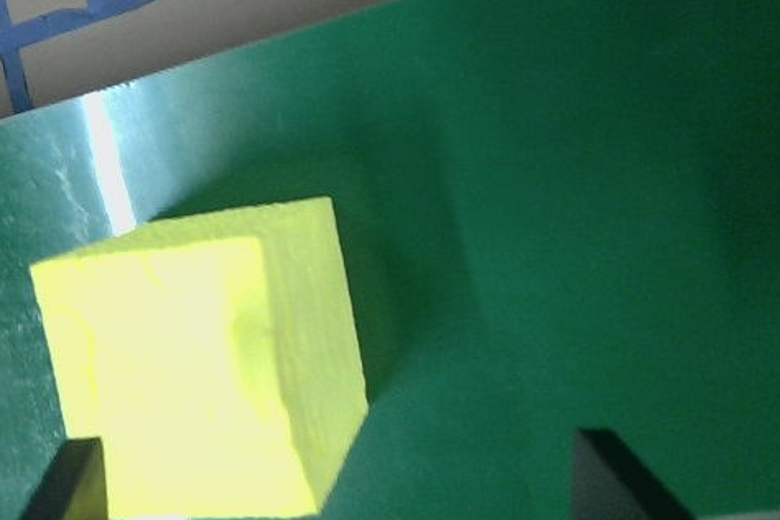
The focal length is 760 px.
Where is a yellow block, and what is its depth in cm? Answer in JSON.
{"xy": [201, 338], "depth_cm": 16.7}
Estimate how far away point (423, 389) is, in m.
0.213
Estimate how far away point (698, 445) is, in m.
0.193
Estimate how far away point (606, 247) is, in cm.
19.7
